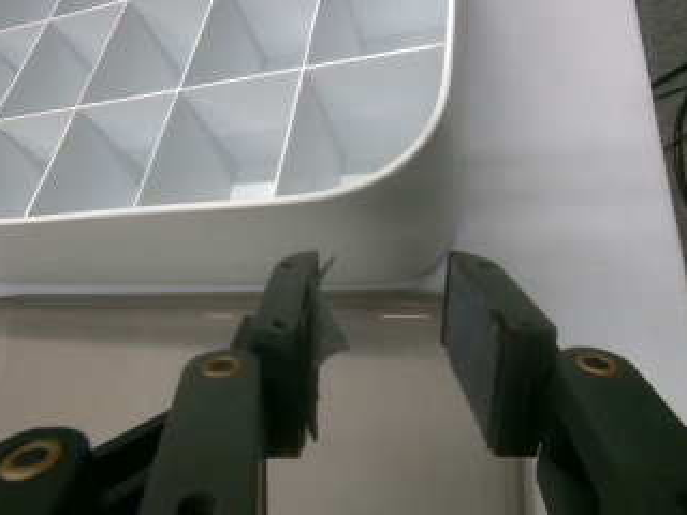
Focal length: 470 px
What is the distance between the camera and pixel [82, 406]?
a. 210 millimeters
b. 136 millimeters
a. 210 millimeters
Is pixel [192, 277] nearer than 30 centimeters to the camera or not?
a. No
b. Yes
b. Yes
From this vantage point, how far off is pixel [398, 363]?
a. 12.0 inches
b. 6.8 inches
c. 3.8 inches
b. 6.8 inches
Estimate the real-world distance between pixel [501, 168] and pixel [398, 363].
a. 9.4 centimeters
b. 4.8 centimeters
a. 9.4 centimeters
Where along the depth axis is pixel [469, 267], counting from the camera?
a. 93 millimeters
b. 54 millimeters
a. 93 millimeters
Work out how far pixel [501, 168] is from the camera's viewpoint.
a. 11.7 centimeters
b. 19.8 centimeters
b. 19.8 centimeters
